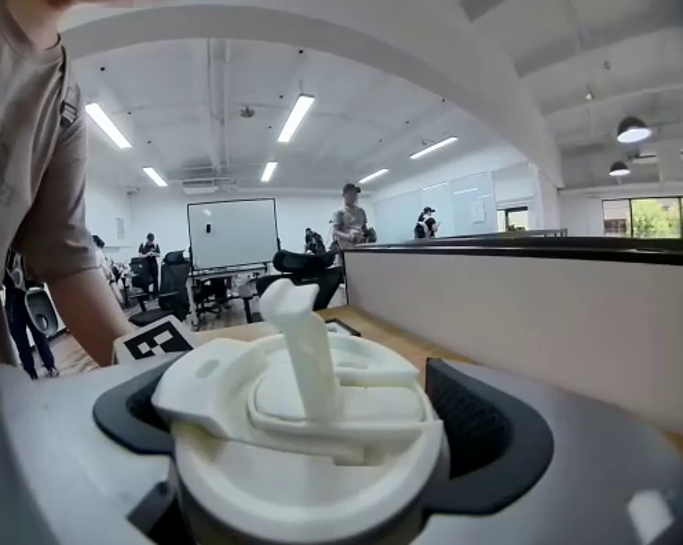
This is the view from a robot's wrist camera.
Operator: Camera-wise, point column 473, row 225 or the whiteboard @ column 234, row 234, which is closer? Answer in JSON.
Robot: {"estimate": "whiteboard @ column 234, row 234"}
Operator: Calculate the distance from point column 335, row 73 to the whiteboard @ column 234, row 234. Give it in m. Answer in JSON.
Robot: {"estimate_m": 3.00}
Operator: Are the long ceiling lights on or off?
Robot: The long ceiling lights are on.
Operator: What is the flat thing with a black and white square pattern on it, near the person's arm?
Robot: It is a printed square marker, like the ones used for camera tracking.
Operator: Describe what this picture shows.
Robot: A wide-angle view of a bright office-like room shows a cream-coloured lid with an upright spout close to the camera, a person's arm at the left, and several people, chairs and a whiteboard in the background.
